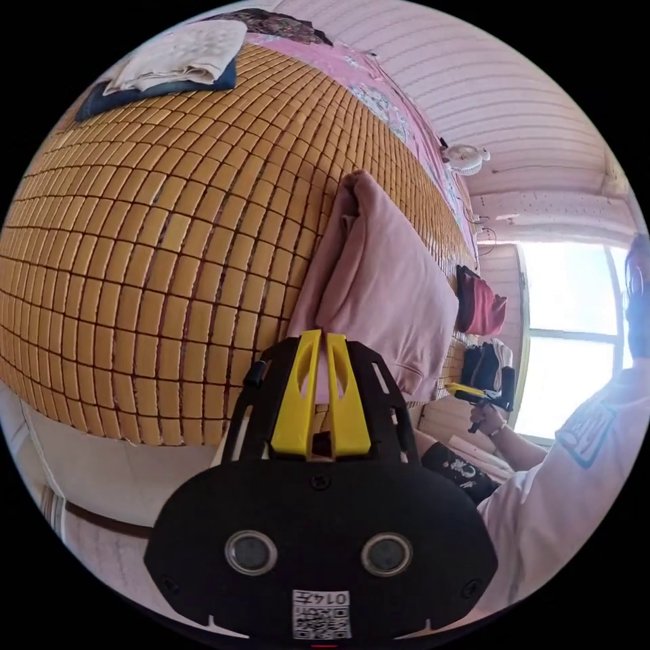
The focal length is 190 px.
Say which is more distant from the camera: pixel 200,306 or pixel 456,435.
pixel 456,435

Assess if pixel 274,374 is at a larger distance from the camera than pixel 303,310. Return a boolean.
false

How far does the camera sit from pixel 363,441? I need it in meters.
0.062

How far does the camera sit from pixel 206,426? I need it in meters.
0.154

